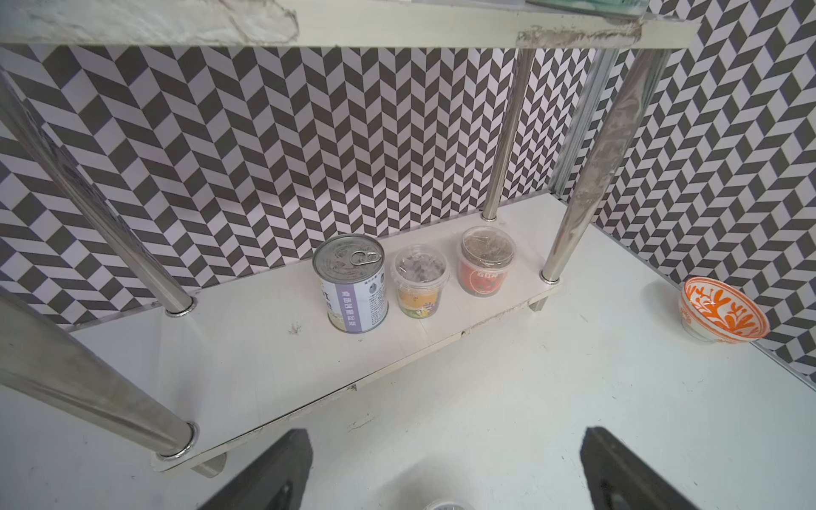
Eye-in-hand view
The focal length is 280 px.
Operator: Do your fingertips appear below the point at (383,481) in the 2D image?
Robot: no
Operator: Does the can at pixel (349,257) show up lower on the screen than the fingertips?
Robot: no
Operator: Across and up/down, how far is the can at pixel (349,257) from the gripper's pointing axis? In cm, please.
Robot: 8.8 centimetres left, 3.7 centimetres down
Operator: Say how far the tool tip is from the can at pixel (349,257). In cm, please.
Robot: 23.7 centimetres
